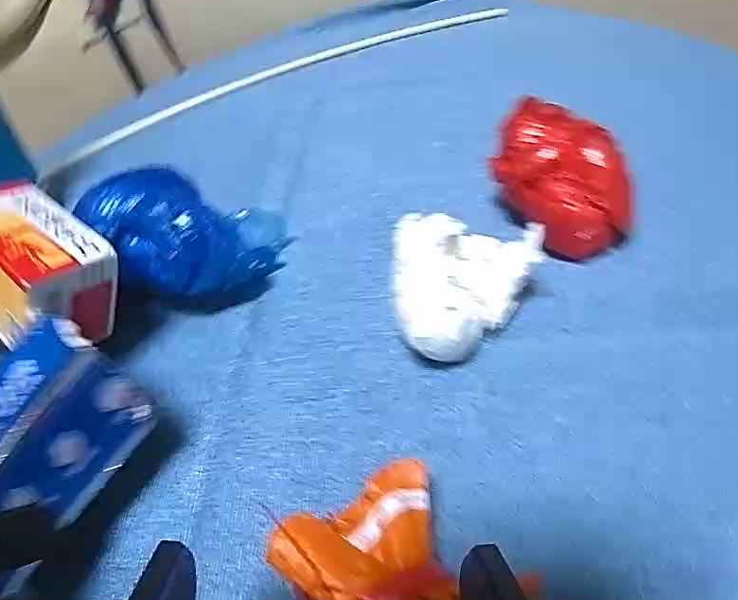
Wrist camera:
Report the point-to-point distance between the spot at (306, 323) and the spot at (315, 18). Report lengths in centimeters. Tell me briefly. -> Around 55.7 cm.
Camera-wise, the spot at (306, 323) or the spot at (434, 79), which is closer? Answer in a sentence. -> The spot at (306, 323) is closest.
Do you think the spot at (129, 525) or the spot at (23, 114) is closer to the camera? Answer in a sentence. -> The spot at (129, 525) is closer.
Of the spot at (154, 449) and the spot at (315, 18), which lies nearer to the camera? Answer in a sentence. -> The nearer one is the spot at (154, 449).
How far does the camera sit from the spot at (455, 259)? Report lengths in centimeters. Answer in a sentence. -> The spot at (455, 259) sits about 20.6 cm away.
